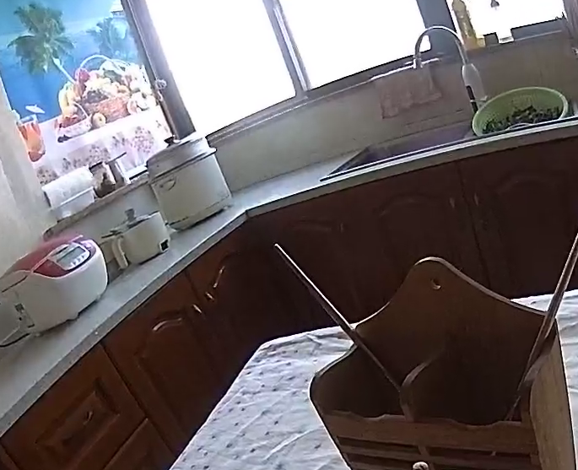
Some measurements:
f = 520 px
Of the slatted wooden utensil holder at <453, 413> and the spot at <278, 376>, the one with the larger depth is the spot at <278, 376>.
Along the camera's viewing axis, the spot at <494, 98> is 1583 millimeters out.
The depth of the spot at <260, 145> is 2324 millimeters.
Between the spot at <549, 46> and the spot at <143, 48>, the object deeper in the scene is the spot at <143, 48>.
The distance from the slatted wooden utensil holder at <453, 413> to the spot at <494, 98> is 1521 millimeters.
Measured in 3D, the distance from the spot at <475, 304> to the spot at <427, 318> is 36 millimeters.
